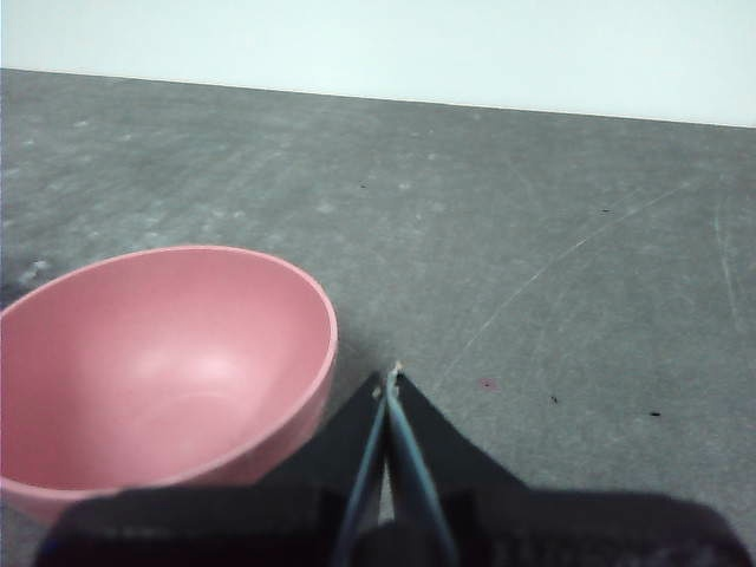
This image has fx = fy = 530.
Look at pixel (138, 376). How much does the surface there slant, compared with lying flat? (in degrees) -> 54 deg
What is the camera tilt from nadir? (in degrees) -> 54 deg
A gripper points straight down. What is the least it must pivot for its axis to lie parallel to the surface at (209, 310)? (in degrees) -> 23 deg
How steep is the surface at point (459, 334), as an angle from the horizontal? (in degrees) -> 0 deg
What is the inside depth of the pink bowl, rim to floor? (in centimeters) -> 8 centimeters
